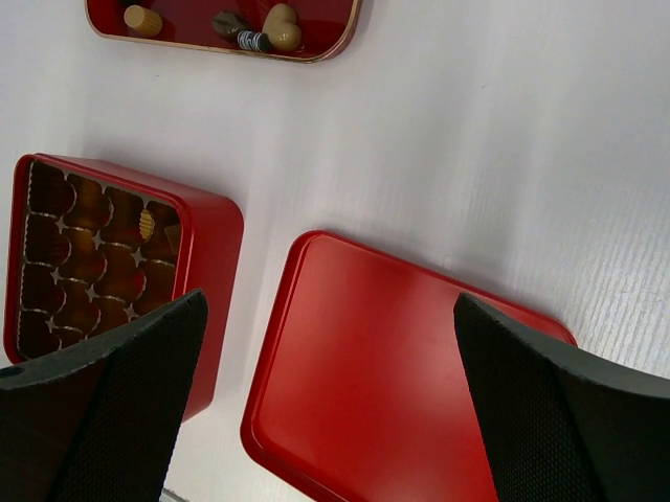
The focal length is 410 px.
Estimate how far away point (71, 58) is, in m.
0.367
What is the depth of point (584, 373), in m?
0.077
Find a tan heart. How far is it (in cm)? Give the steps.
Location: (280, 26)
Endpoints: (269, 38), (296, 19)
Size in the image = √((296 - 269)² + (38 - 19)²) = 33 px
True size ≈ 2.2 cm
Depth = focal length × true size / size in the image = 410 × 2.2 / 33 = 27.3 cm
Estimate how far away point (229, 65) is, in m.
0.300
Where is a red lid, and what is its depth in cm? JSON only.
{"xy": [359, 413], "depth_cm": 28.1}
